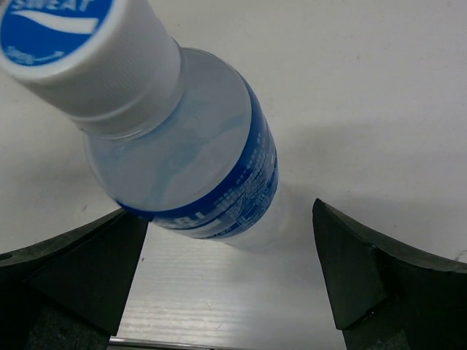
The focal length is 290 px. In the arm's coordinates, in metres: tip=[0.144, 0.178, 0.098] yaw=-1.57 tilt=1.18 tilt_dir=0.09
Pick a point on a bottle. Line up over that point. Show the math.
Bottle: pixel (180, 149)
Where the gripper would land: (229, 209)
Gap right in the image ≈ 0.006 m (as if seen from straight overhead; perspective puts the point's pixel left of the landing spot)
Gap up in the image ≈ 0.004 m
Image right, in the arm's axes = (cos(yaw), sin(yaw)) = (cos(-1.57), sin(-1.57)) = (0.001, -1.000)
Image up, in the arm's axes = (-sin(yaw), cos(yaw)) = (1.000, 0.001)
Move = gap right × image right + gap up × image up = 0.006 × (0.001, -1.000) + 0.004 × (1.000, 0.001) = (0.004, -0.006) m
Target = tip + move = (0.144, 0.178) + (0.004, -0.006) = (0.148, 0.172) m
Distance to move = √(0.004² + (-0.006)²) = 0.007 m
Lined up to begin with (within 0.02 m)? 0.007 < 0.02, so yes
